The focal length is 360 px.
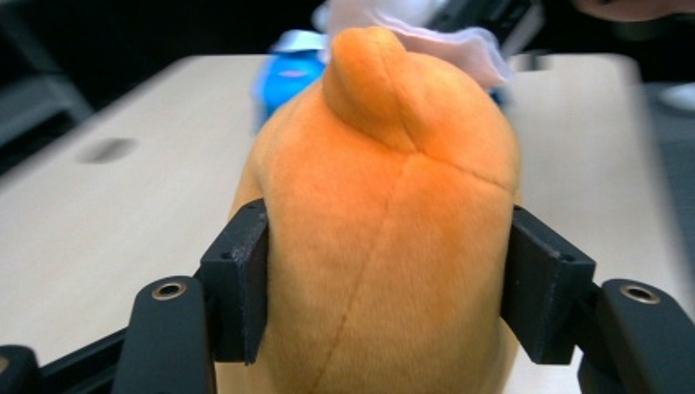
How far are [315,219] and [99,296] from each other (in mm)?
267

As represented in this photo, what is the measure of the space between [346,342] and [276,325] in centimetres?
1.7

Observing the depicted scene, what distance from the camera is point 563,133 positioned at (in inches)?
11.63

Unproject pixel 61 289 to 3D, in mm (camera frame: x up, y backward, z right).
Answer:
(-71, -273, -222)

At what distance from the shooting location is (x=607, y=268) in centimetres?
20.5

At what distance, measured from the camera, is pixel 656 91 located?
1285mm

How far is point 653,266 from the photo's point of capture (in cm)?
20.1

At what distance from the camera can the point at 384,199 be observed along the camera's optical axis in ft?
0.24

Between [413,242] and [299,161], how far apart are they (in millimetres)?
31

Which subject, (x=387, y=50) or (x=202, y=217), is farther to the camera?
(x=202, y=217)

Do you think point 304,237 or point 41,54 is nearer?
point 304,237

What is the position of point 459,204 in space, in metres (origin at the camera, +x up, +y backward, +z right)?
(-0.001, -0.072, 0.023)

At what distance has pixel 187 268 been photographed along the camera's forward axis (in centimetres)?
26.5

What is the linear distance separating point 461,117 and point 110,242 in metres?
0.32

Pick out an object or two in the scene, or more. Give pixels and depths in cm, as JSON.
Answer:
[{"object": "plush", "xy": [386, 237], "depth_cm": 7.2}]

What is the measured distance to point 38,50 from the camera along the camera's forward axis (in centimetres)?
135.8

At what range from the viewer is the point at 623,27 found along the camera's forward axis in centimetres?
17.5
